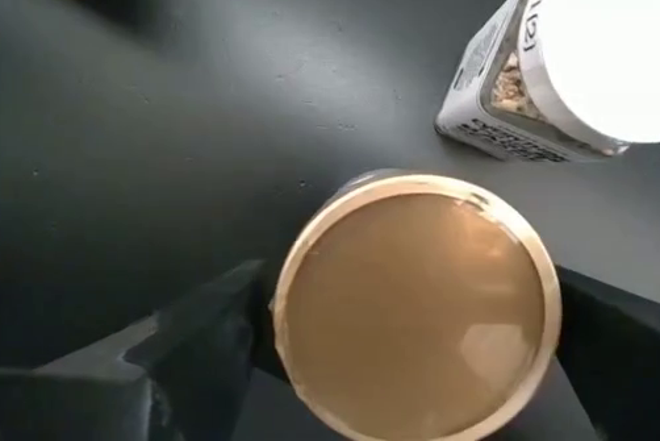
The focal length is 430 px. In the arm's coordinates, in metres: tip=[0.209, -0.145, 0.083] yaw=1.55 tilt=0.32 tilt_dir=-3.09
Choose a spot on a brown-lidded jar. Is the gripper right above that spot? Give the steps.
Brown-lidded jar: at (414, 306)
Spot straight below the gripper: (402, 280)
Gap right in the picture ≈ 0.002 m
Gap up in the picture ≈ -0.003 m
Picture right, in the arm's axes = (cos(yaw), sin(yaw)) = (cos(1.55), sin(1.55)) = (0.021, 1.000)
Picture up, in the arm's axes = (-sin(yaw), cos(yaw)) = (-1.000, 0.021)
Move = gap right × picture right + gap up × picture up = 0.002 × (0.021, 1.000) + (-0.003) × (-1.000, 0.021) = (0.003, 0.002) m
Target = tip + move = (0.209, -0.145) + (0.003, 0.002) = (0.212, -0.143) m
Distance to move = √(0.003² + 0.002²) = 0.004 m
Lined up (within 0.02 m)? 0.004 < 0.02, so yes
